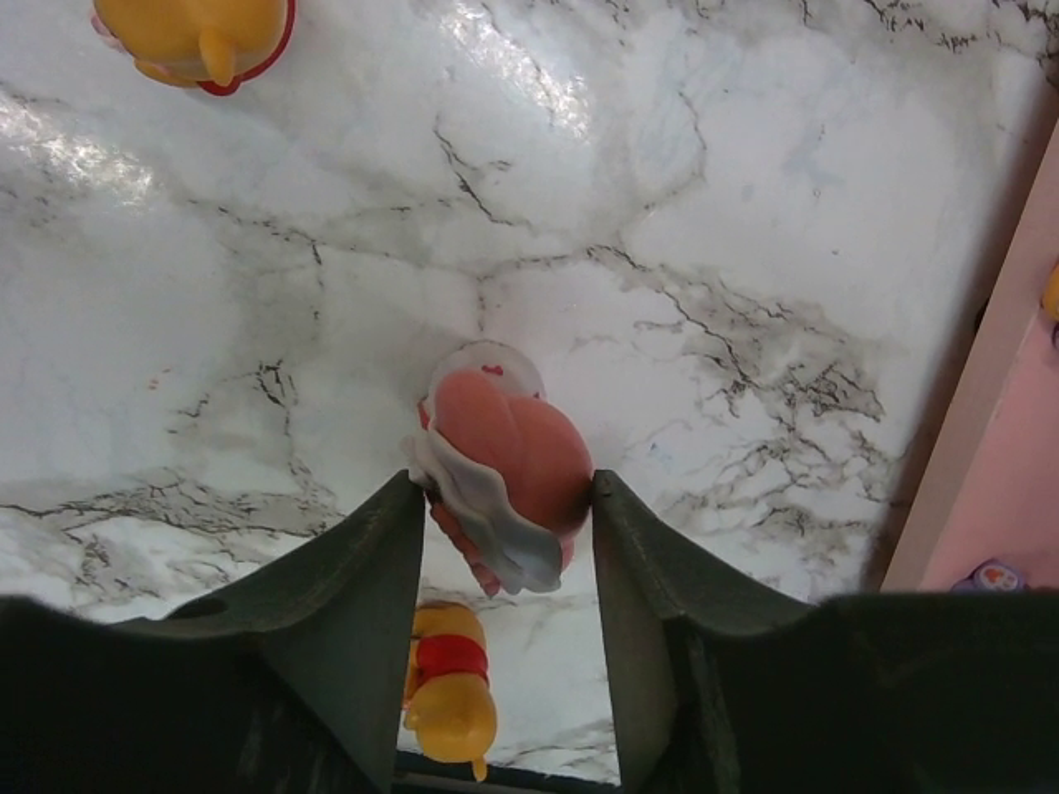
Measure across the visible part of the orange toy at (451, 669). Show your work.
Actual size ≈ 4.8 cm
Edges: (448, 762), (454, 605)
Size in pixels = √((454 - 448)² + (762 - 605)²) = 157 px
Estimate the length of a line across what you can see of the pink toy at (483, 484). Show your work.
Actual size ≈ 3.5 cm
Edges: (435, 517), (572, 426)
Size in pixels = √((572 - 435)² + (517 - 426)²) = 164 px
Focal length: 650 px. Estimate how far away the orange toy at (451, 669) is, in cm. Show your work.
Distance from the camera = focal length × actual size / size in pixels = 650 × 4.8 / 157 = 19.9 cm
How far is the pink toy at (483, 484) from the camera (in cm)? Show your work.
Distance from the camera = focal length × actual size / size in pixels = 650 × 3.5 / 164 = 13.9 cm
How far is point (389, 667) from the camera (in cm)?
11.2
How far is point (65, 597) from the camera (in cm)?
17.8
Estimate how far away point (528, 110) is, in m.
0.15
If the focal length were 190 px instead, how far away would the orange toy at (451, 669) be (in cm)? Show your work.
Distance from the camera = focal length × actual size / size in pixels = 190 × 4.8 / 157 = 5.8 cm
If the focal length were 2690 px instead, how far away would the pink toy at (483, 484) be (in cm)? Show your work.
Distance from the camera = focal length × actual size / size in pixels = 2690 × 3.5 / 164 = 57.4 cm
